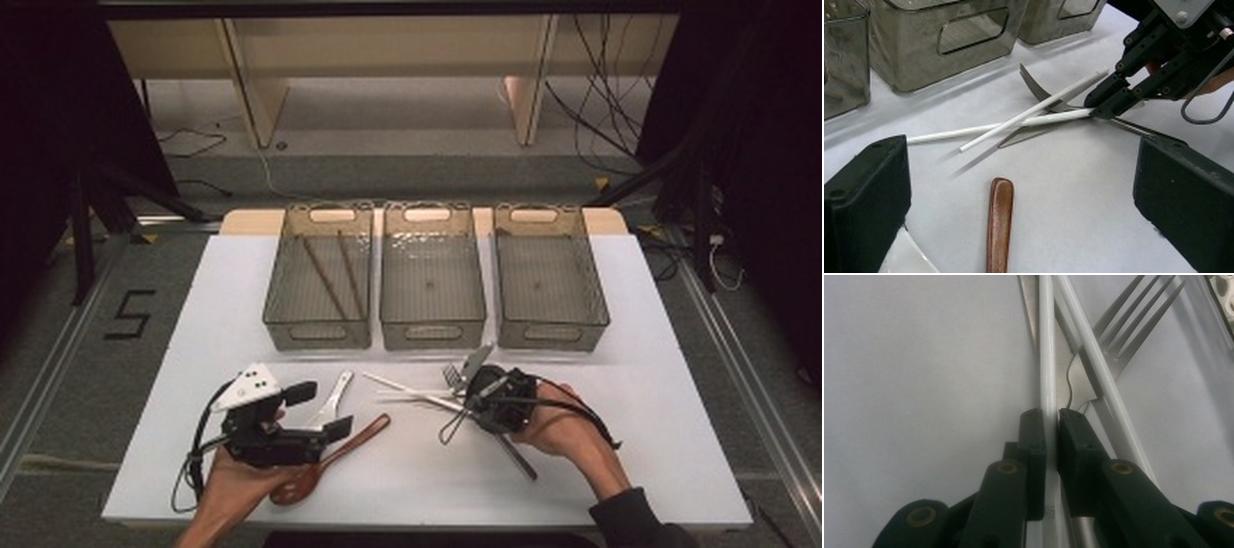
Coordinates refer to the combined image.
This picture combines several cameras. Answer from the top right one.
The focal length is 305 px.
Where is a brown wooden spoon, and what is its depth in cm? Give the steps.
Location: (999, 235)
Edges: (986, 237), (1008, 238)
Size in the image = sqrt((1008 - 986)**2 + (238 - 237)**2) = 22 px
Physical size ~ 1.4 cm
Depth = focal length * physical size / size in the image = 305 * 1.4 / 22 = 19.4 cm
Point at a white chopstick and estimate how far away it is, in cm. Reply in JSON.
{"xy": [1003, 128], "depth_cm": 25.6}
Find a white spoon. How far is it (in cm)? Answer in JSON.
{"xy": [905, 270], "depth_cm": 15.6}
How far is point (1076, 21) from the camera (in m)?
0.396
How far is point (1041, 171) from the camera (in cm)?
23.7
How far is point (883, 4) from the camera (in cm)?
20.7
